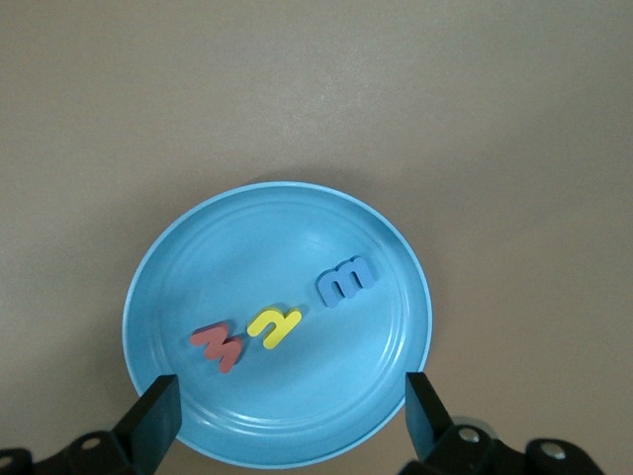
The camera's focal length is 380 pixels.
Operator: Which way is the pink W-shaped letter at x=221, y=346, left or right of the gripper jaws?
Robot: left
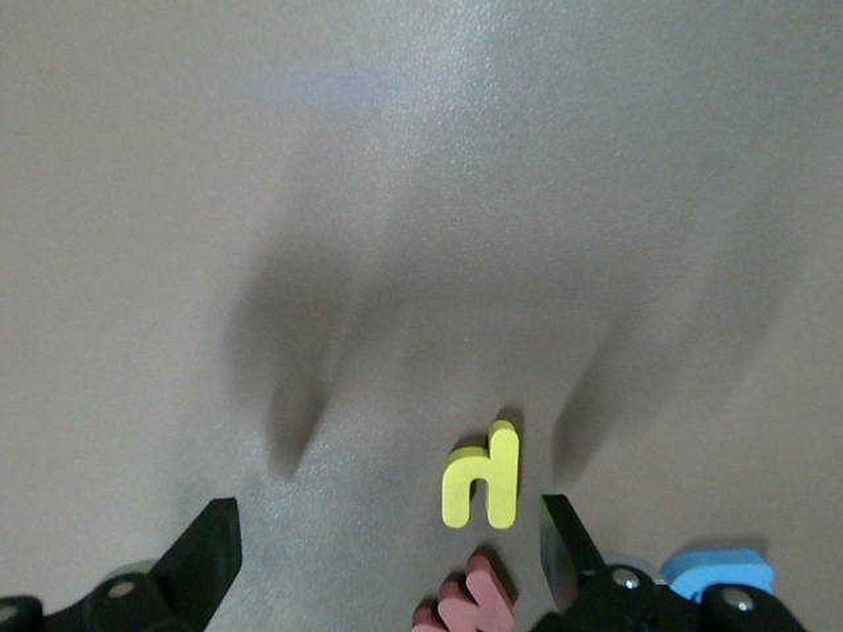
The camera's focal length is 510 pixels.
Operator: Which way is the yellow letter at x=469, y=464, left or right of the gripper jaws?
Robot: right
